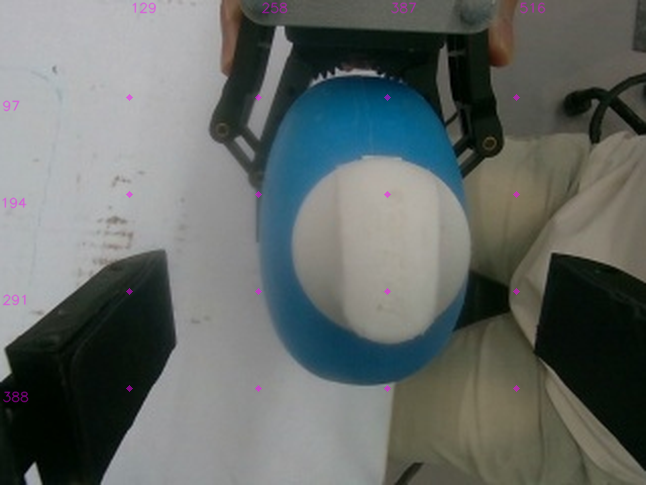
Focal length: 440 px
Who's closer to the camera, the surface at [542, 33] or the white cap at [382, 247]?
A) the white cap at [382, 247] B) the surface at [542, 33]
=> A
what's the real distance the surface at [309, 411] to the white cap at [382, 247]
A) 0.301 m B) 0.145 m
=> A
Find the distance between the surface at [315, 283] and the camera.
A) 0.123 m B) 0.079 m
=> B
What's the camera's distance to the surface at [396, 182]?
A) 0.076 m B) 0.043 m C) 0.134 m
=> A
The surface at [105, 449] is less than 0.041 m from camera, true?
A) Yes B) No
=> B
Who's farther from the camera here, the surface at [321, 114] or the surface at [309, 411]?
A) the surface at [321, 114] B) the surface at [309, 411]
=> B
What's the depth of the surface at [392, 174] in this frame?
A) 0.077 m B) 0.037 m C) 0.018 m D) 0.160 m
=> A
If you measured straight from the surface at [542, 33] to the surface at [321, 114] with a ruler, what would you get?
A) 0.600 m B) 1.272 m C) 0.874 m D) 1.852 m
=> B
